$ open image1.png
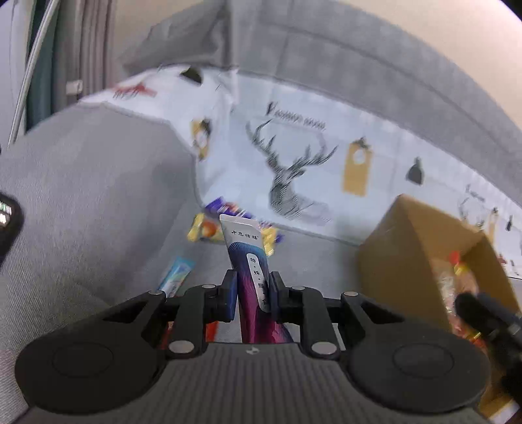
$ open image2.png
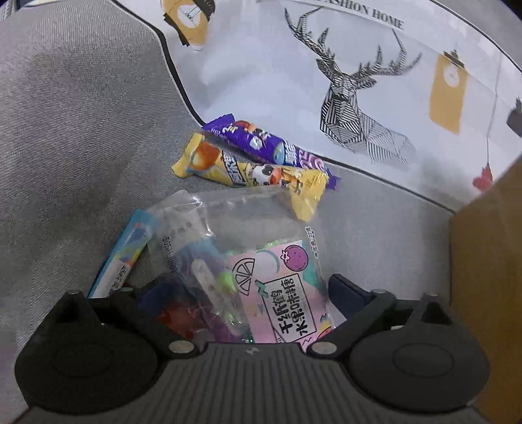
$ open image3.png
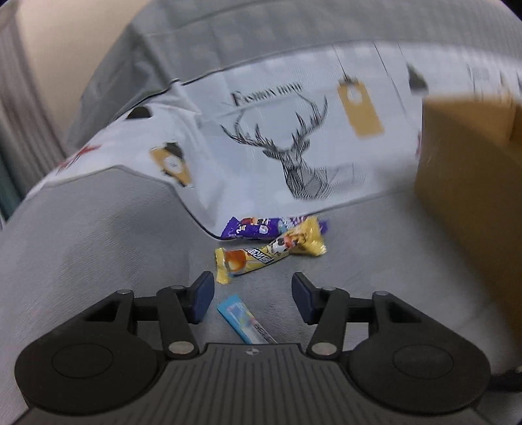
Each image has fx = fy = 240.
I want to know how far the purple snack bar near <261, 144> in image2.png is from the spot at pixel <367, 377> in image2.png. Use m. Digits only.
0.176
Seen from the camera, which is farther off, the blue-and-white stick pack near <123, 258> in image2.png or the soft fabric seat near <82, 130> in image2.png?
blue-and-white stick pack
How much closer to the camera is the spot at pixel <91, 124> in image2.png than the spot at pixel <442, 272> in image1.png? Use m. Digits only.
0.267
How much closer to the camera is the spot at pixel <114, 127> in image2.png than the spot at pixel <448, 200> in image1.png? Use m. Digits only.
0.398
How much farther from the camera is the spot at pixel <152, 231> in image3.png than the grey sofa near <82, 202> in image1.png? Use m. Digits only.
0.044
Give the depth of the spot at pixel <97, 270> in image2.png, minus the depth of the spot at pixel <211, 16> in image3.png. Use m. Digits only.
-0.199
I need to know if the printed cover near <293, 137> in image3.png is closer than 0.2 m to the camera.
No.
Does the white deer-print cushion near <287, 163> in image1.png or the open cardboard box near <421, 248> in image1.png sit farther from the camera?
white deer-print cushion
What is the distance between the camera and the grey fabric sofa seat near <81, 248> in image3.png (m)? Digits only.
0.121
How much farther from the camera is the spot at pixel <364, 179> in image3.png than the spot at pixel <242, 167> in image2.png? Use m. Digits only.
0.161
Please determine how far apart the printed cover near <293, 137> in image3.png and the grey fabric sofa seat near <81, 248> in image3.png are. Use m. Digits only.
0.368
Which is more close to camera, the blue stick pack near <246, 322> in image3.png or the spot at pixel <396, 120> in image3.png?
blue stick pack near <246, 322> in image3.png
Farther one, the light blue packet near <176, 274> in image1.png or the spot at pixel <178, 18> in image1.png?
spot at pixel <178, 18> in image1.png
